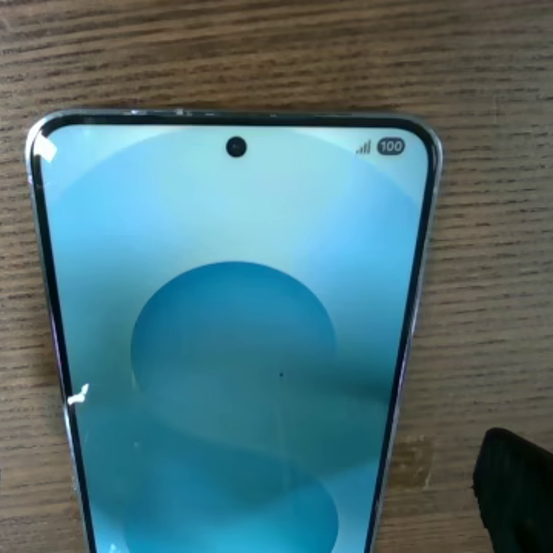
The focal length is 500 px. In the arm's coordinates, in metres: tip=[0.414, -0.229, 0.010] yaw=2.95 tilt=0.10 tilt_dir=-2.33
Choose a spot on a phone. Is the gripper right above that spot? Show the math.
Phone: at (232, 223)
Spot straight below the gripper: (234, 409)
Gap right in the image ~ 0.000 m
Gap up in the image ~ 0.042 m
Image right, in the arm's axes = (cos(yaw), sin(yaw)) = (cos(2.95), sin(2.95)) = (-0.982, 0.190)
Image up, in the arm's axes = (-sin(yaw), cos(yaw)) = (-0.190, -0.982)
Move = gap right * image right + gap up * image up = 0.000 * (-0.982, 0.190) + 0.042 * (-0.190, -0.982) = (-0.008, -0.041) m
New position = tip + move = (0.414, -0.229) + (-0.008, -0.041) = (0.406, -0.270) m
Length of the move = sqrt((-0.008)**2 + (-0.041)**2) = 0.042 m
Lined up (within 0.02 m)? 0.042 >= 0.02, so no
